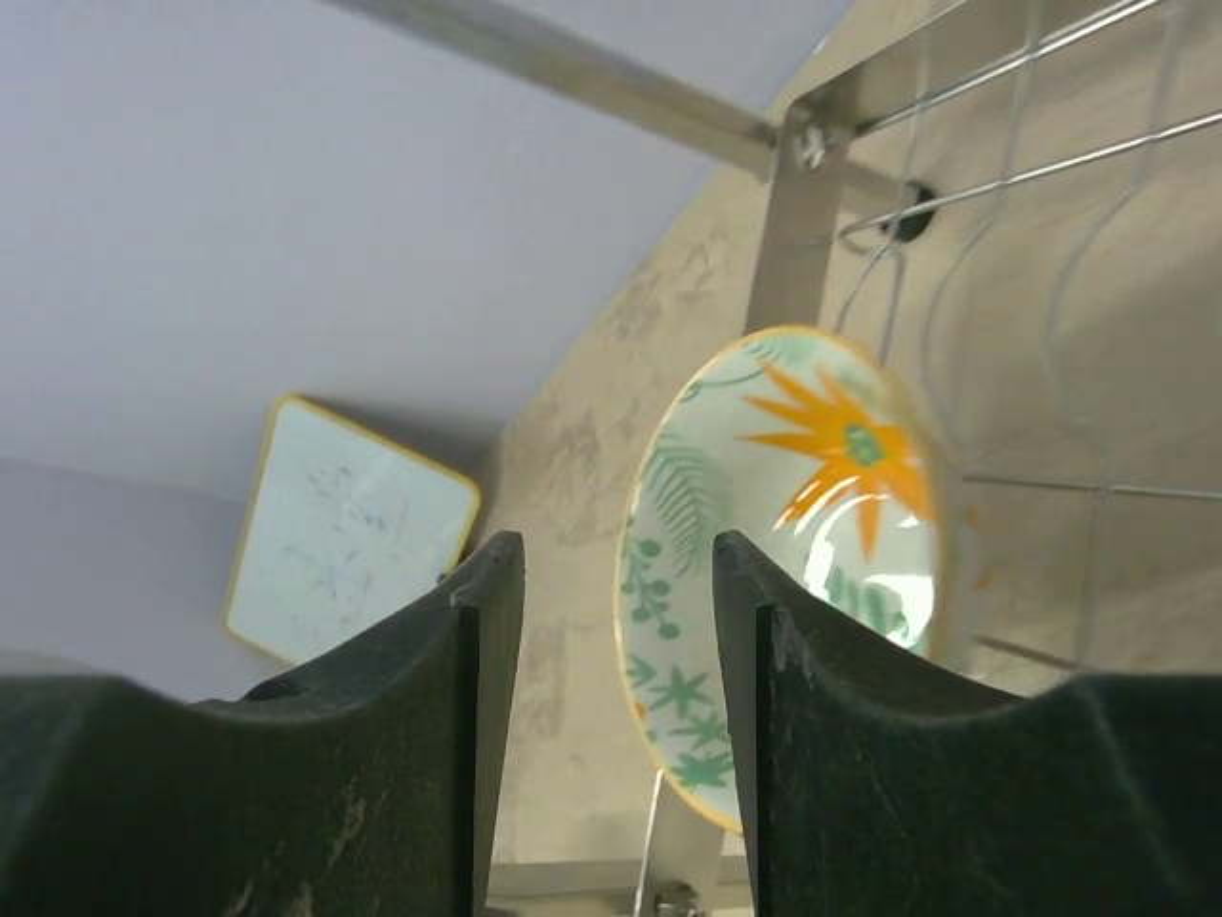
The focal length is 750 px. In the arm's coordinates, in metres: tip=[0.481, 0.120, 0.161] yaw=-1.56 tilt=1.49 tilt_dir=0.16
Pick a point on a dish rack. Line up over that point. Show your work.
Dish rack: pixel (995, 211)
Going straight down, the gripper lands at: (1077, 640)
Gap right in the image ≈ 0.021 m, ignoring height (the point only appears left of the landing spot because of the viewpoint)
Gap up in the image ≈ 0.146 m
Image right, in the arm's axes = (cos(yaw), sin(yaw)) = (cos(-1.56), sin(-1.56)) = (0.011, -1.000)
Image up, in the arm's axes = (-sin(yaw), cos(yaw)) = (1.000, 0.011)
Move = gap right * image right + gap up * image up = 0.021 * (0.011, -1.000) + 0.146 * (1.000, 0.011) = (0.146, -0.019) m
Goal = tip + move = (0.481, 0.120) + (0.146, -0.019) = (0.627, 0.101) m
Distance to move = sqrt(0.146^2 + (-0.019)^2) = 0.147 m
Lined up to begin with (within 0.02 m)? 0.147 >= 0.02, so no
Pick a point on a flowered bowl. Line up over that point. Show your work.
Flowered bowl: pixel (791, 444)
Going straight down, the gripper lands at: (1077, 640)
Gap right in the image ≈ -0.021 m
Gap up in the image ≈ 0.053 m
Image right, in the arm's axes = (cos(yaw), sin(yaw)) = (cos(-1.56), sin(-1.56)) = (0.011, -1.000)
Image up, in the arm's axes = (-sin(yaw), cos(yaw)) = (1.000, 0.011)
Move = gap right * image right + gap up * image up = -0.021 * (0.011, -1.000) + 0.053 * (1.000, 0.011) = (0.053, 0.022) m
Goal = tip + move = (0.481, 0.120) + (0.053, 0.022) = (0.534, 0.142) m
Distance to move = sqrt(0.053^2 + 0.022^2) = 0.057 m
Lined up to begin with (within 0.02 m)? 0.057 >= 0.02, so no
